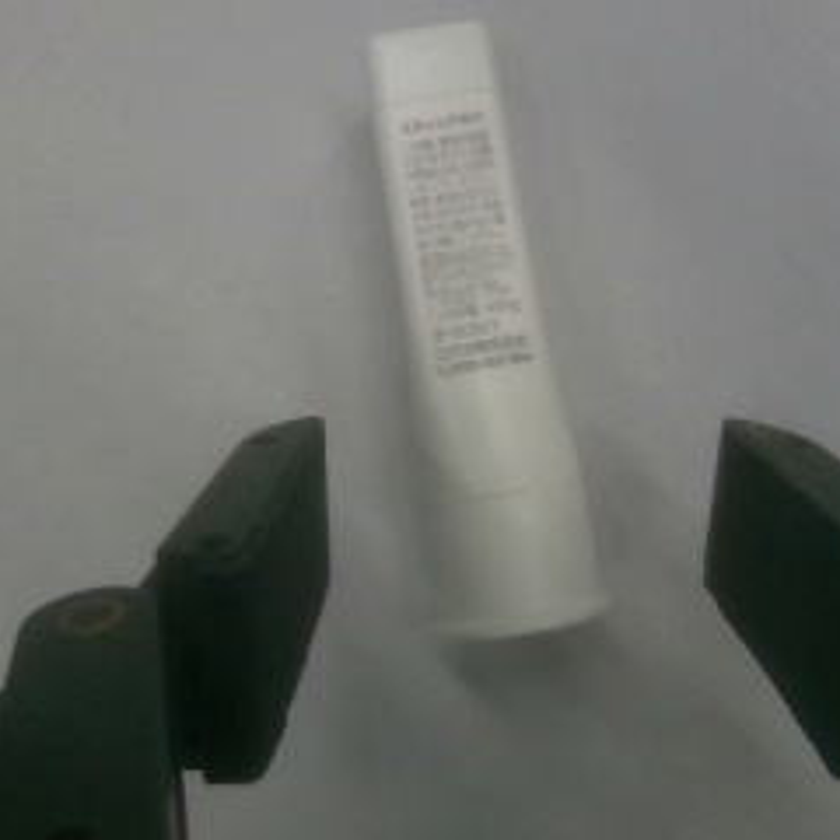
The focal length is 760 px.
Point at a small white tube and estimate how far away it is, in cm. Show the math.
Location: (516, 586)
Opposite edges: (407, 343), (541, 318)
Apparent span = √((541 - 407)² + (343 - 318)²) = 136 px
Physical span ≈ 1.9 cm
Depth = focal length × physical span / apparent span = 760 × 1.9 / 136 = 10.6 cm
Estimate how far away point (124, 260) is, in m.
0.130
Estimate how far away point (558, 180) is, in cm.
13.1
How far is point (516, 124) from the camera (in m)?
0.132
